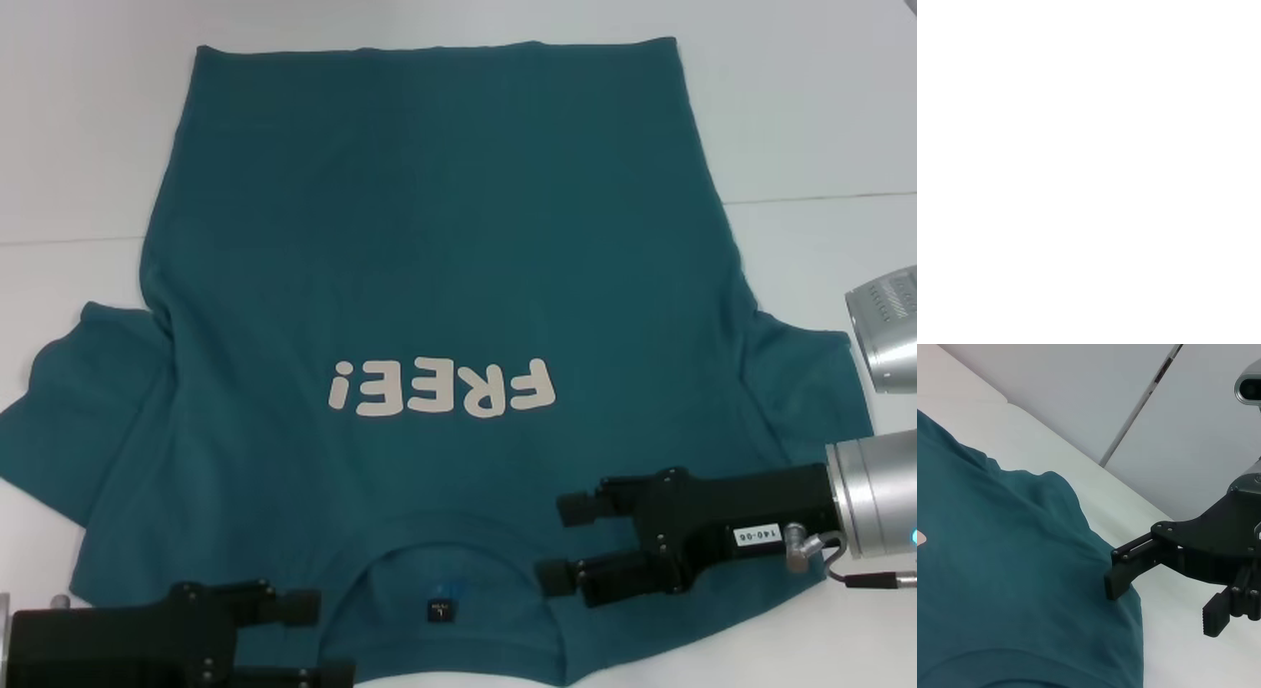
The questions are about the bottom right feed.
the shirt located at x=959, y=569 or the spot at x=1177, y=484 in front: shirt located at x=959, y=569
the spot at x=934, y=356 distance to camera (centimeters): 83.1
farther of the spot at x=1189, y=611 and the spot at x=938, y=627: spot at x=1189, y=611
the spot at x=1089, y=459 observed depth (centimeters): 84.8
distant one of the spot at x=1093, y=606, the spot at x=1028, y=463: spot at x=1028, y=463
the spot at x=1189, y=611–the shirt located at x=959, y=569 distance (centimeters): 27.5
